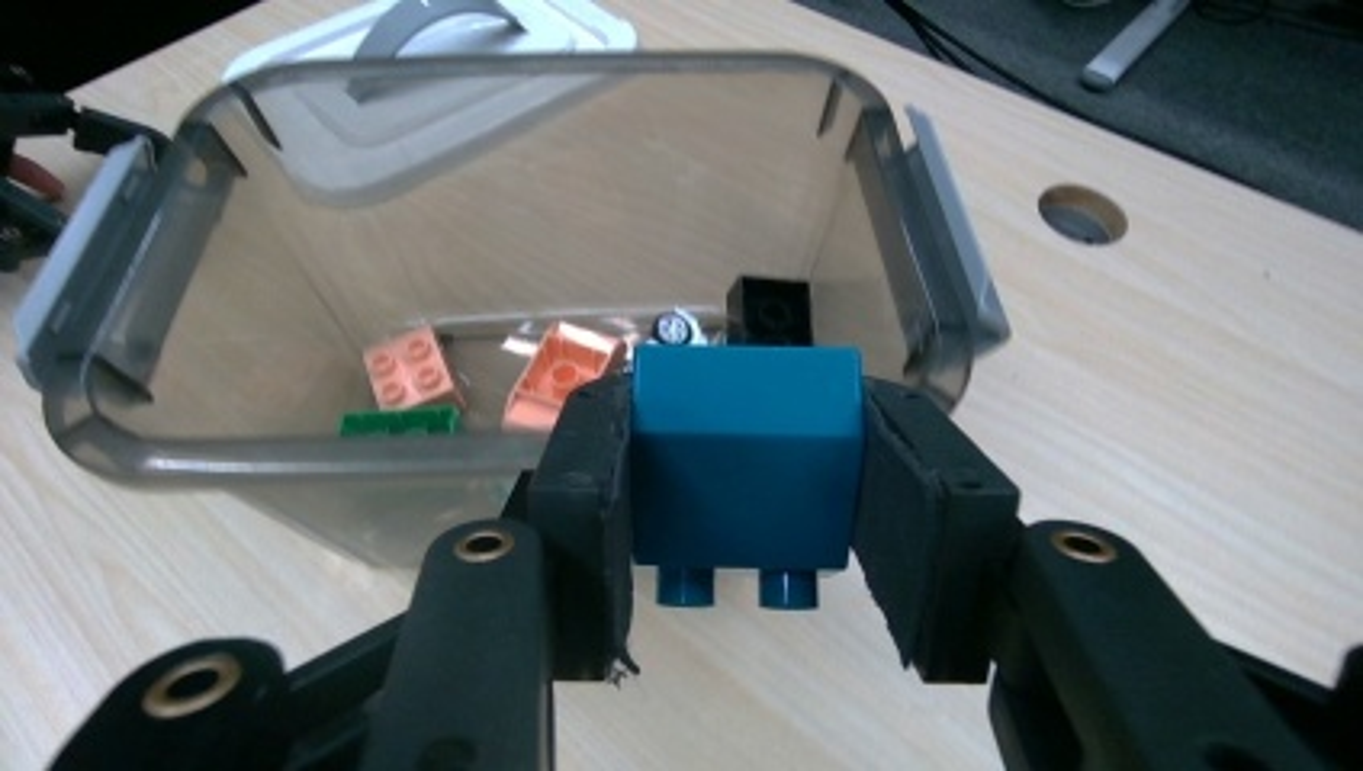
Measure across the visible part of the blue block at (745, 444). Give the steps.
Physical span ≈ 3.1 cm
Opposite edges: (745, 348), (745, 567)
Span in the image = 567 - 348 = 219 px
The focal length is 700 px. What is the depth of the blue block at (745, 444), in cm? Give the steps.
Depth = focal length × physical span / span in the image = 700 × 3.1 / 219 = 9.9 cm
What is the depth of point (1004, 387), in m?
0.333
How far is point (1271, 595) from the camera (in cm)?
28.0
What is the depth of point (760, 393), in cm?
9.7
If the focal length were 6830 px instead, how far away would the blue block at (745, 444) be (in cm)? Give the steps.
Depth = focal length × physical span / span in the image = 6830 × 3.1 / 219 = 96.7 cm
